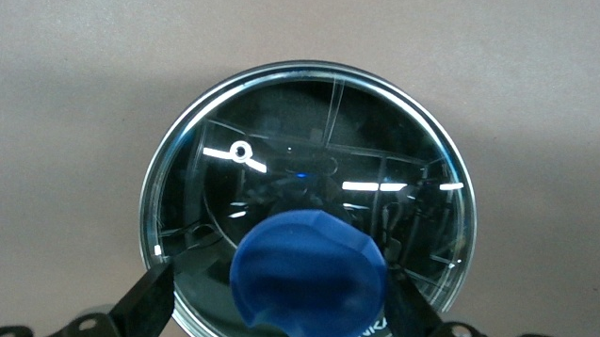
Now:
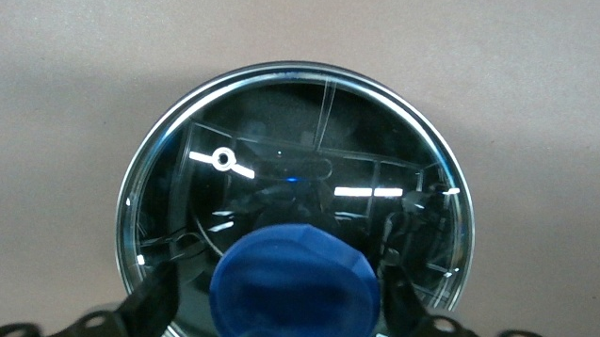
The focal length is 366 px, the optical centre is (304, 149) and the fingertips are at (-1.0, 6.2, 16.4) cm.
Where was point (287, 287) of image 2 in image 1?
[301, 269]
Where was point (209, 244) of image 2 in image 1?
[222, 235]
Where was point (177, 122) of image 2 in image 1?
[196, 119]
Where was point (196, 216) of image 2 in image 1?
[210, 209]
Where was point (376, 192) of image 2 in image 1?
[382, 186]
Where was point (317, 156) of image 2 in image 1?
[326, 152]
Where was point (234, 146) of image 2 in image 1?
[248, 141]
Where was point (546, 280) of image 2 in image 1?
[548, 272]
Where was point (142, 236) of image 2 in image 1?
[160, 227]
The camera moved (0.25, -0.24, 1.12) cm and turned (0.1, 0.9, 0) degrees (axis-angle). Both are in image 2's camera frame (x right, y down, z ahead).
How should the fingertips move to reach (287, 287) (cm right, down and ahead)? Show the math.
Same point in image 1: (301, 269)
Lens distortion: small
With the camera's turn undone = (301, 269) rotated by (-0.1, -0.9, 0) degrees = (295, 270)
Shift in y = 270 − 287 = -17 px
Pixels from centre = 270 − 149 = 121 px
Depth = (focal length × move down − pixels from centre × move ahead) / shift = (366 × (-0.24) − 121 × 1.12) / (-17) = (-87.84 − 135.52) / (-17) = -223.36 / (-17) = 13.1 cm
Right of the camera = (x − centre x) × depth / focal length = (287 − 304) × 13.1 / 366 = -0.6 cm
Down from the camera = (y − centre y) × depth / focal length = (287 − 149) × 13.1 / 366 = 4.9 cm
Offset = (right, down, depth) − fingertips = (-0.6, 4.9, 13.1) − (-1.0, 6.2, 16.4) = (0.4, -1.3, -3.3) cm
Would the fingertips close on that exact spot? maybe
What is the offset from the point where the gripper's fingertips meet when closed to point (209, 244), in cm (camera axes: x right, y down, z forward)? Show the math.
Same point in image 1: (222, 235)
Lens distortion: small
With the camera's turn undone = (222, 235) rotated by (-0.1, -0.9, 0) degrees = (216, 236)
Shift in y = 236 − 244 = -8 px, too small to triangulate
Depth by eye ≈ 19.8 cm
Right of the camera = (x − centre x) × depth / focal length = (209 − 304) × 19.8 / 366 = -5.1 cm
Down from the camera = (y − centre y) × depth / focal length = (244 − 149) × 19.8 / 366 = 5.1 cm
Offset = (right, down, depth) − fingertips = (-5.1, 5.1, 19.8) − (-1.0, 6.2, 16.4) = (-4.1, -1.1, 3.4) cm
Would the fingertips close on that exact spot? no
